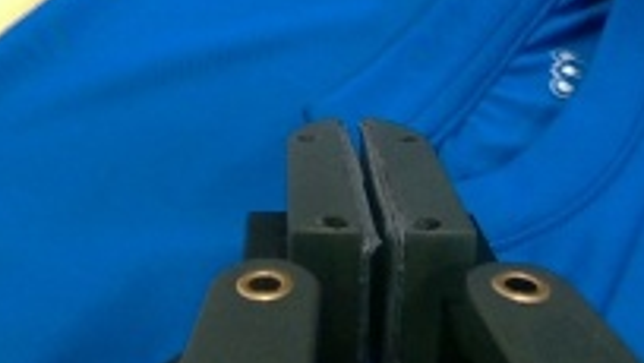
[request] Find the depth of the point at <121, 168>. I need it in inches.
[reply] 6.0in
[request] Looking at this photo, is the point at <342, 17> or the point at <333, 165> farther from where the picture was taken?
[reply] the point at <342, 17>
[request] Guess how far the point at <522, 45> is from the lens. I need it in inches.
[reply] 7.0in
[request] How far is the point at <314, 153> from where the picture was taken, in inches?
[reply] 4.2in
